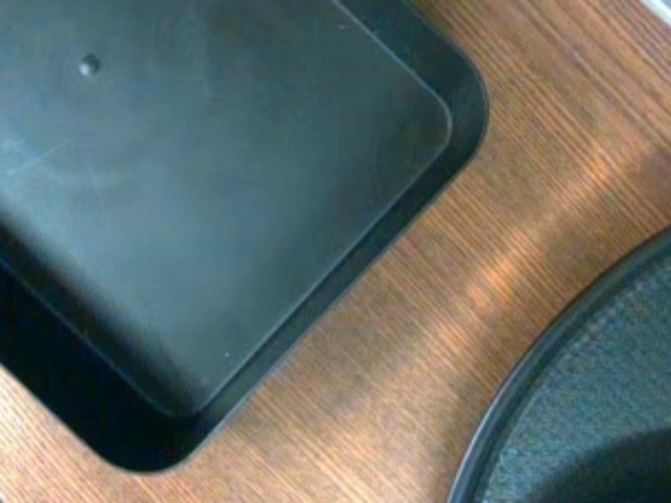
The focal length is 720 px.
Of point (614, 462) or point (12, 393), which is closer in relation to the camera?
point (614, 462)

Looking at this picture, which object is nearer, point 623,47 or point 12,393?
point 623,47

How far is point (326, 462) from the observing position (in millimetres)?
290

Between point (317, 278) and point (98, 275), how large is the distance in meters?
0.089

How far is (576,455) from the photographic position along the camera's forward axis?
0.901 feet

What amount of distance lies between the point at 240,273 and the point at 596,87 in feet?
0.506

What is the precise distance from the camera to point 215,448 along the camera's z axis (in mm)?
295

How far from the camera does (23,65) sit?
29.1 centimetres

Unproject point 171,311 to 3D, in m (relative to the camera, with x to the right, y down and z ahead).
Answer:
(-0.065, 0.024, 0.290)

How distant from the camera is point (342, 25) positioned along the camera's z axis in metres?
0.275

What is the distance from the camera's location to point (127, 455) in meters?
0.262

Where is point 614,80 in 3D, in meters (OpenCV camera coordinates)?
(0.105, -0.064, 0.268)

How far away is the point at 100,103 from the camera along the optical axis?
0.288 metres

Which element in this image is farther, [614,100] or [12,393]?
[12,393]

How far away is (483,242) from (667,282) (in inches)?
2.79

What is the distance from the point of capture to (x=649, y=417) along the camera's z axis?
271mm

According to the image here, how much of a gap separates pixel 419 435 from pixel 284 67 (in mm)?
153

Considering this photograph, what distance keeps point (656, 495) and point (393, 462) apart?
0.104m

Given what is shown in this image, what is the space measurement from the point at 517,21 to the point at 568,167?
0.191 feet

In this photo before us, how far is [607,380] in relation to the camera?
271 millimetres

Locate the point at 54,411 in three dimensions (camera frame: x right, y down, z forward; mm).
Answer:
(-100, 57, 259)
